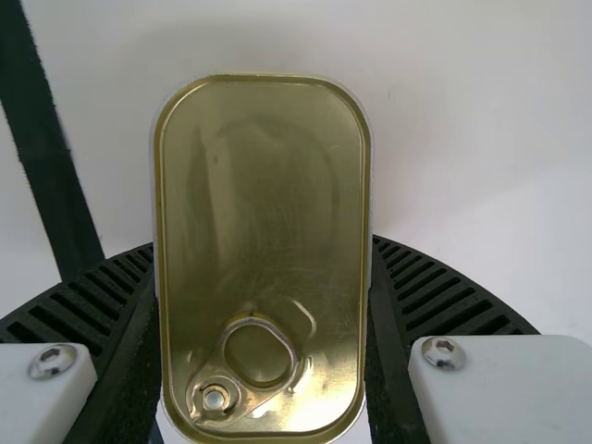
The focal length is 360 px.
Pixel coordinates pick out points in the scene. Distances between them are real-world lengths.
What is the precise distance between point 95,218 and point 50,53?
6.3 centimetres

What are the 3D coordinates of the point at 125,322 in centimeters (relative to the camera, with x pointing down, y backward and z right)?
(2.2, -7.8, -3.7)

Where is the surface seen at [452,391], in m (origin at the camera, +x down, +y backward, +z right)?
(0.026, -0.055, 0.024)

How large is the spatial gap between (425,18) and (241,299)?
12.4 centimetres

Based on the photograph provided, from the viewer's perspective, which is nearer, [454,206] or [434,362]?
[434,362]

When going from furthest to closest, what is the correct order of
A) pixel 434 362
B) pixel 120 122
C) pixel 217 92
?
1. pixel 120 122
2. pixel 217 92
3. pixel 434 362

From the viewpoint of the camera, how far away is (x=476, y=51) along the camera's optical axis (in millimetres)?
140

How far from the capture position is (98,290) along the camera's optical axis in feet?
0.281

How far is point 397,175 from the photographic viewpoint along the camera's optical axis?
0.144m

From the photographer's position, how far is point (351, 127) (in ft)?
0.282

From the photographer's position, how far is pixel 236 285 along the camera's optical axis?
9.4 cm

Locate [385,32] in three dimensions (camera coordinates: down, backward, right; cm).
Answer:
(-7.2, -13.8, 3.4)

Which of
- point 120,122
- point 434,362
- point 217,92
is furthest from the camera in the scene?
point 120,122

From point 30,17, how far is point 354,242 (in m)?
0.143

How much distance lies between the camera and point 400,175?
0.144 m

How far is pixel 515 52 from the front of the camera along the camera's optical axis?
14.1 centimetres

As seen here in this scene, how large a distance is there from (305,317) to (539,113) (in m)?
0.126

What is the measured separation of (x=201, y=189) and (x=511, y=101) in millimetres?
129

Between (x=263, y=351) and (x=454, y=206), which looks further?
(x=454, y=206)

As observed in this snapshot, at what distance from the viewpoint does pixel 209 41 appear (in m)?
0.135

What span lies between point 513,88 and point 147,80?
0.467 feet

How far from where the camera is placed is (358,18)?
13.7cm

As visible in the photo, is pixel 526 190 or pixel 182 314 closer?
pixel 182 314
